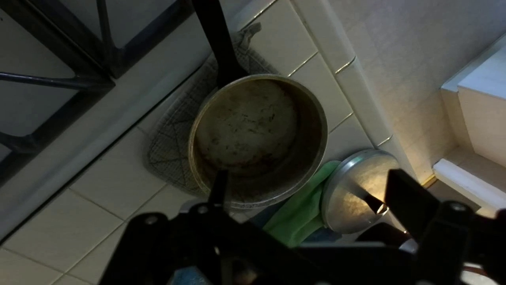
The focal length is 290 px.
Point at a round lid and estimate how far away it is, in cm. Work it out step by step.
Location: (346, 215)
Edges: (346, 234), (369, 149)
Size in pixels = sqrt((369 - 346)^2 + (234 - 149)^2) = 88 px
Physical size ≈ 14.9 cm
Depth = focal length * physical size / size in pixels = 290 * 14.9 / 88 = 49.1 cm
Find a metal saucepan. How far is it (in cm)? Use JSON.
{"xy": [257, 126], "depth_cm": 37.7}
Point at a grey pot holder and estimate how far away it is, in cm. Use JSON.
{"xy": [169, 152], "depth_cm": 36.2}
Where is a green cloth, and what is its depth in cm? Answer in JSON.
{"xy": [296, 221], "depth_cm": 42.7}
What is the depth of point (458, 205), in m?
0.116
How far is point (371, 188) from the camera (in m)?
0.456
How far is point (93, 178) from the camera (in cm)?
35.1
